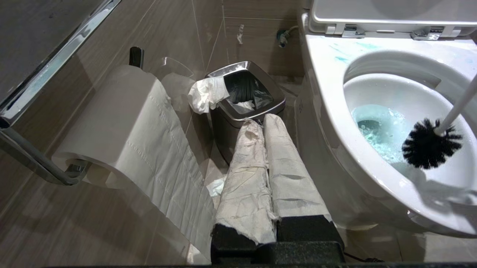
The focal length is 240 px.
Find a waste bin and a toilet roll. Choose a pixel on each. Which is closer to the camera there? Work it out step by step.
Waste bin: pixel (255, 99), depth ≈ 79.9 cm
Toilet roll: pixel (126, 136), depth ≈ 20.8 cm
Comparison: 20.8 < 79.9
Answer: toilet roll
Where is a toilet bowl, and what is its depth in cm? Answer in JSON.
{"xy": [373, 75], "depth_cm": 63.0}
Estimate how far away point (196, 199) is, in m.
0.400
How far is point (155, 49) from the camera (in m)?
0.432
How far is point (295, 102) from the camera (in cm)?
105.5
